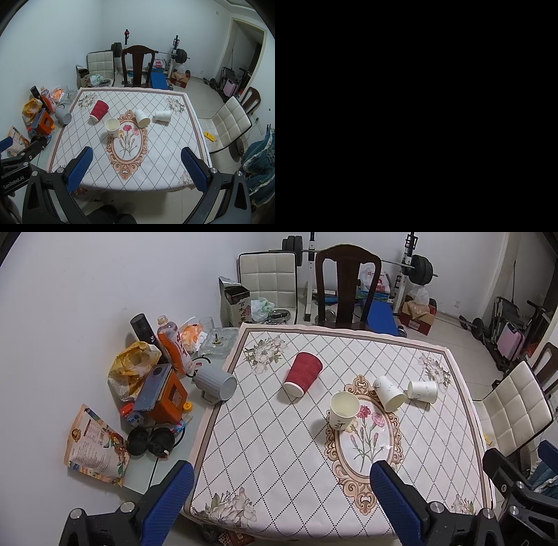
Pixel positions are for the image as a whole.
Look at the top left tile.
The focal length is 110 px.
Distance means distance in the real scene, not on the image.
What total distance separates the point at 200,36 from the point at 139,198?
10.034 feet

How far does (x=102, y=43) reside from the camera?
1681mm

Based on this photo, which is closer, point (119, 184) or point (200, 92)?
point (119, 184)

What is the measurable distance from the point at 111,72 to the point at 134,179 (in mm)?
1368

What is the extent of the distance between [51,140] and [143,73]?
217.7cm

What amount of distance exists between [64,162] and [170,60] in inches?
93.54

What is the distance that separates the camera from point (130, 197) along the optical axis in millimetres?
832

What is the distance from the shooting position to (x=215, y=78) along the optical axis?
2246 millimetres

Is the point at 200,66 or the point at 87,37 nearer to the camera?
the point at 87,37

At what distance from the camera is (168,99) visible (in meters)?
0.736

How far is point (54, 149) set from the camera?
44.2 centimetres

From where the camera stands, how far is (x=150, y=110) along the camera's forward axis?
2.171 feet

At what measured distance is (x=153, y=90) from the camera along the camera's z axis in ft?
2.608

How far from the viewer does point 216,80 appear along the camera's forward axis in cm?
228.6

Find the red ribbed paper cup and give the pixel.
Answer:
[99, 111]

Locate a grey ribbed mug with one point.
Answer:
(63, 116)

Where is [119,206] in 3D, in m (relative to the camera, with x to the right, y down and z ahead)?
(-0.162, 0.870, 0.750)

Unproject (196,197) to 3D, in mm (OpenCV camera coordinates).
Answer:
(691, 929, 801)

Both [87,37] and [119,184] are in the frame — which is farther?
[87,37]
